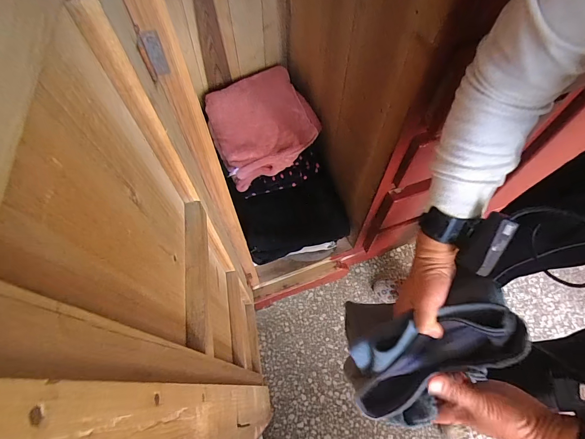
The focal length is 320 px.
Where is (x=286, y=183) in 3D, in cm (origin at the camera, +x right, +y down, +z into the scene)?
(-1.5, -9.8, 86.4)

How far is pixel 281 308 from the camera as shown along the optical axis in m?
1.031

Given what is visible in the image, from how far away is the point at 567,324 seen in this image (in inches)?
39.37

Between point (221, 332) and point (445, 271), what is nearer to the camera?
point (445, 271)

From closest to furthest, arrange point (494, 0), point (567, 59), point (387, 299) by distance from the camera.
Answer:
1. point (567, 59)
2. point (494, 0)
3. point (387, 299)

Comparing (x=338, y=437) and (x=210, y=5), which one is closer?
(x=210, y=5)

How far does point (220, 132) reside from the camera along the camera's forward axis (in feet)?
2.641

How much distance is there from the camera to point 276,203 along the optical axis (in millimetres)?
863

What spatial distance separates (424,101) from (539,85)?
17.6cm

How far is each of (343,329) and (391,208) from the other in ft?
1.628

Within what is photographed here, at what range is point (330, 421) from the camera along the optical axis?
895mm

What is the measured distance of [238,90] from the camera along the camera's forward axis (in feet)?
2.725

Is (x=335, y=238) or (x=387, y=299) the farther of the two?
(x=387, y=299)

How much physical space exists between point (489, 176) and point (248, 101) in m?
0.627

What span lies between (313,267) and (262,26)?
0.657 metres

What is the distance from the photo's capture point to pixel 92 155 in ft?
0.614

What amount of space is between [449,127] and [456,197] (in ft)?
0.255

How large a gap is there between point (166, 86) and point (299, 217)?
60.0cm

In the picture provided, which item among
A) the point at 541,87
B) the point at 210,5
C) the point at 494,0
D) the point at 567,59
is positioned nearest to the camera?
the point at 567,59

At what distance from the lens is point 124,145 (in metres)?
0.233

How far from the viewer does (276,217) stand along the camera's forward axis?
848 millimetres

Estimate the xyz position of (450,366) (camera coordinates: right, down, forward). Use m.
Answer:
(0.189, 0.176, 0.379)

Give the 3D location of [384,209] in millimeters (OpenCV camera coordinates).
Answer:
(202, -22, 696)
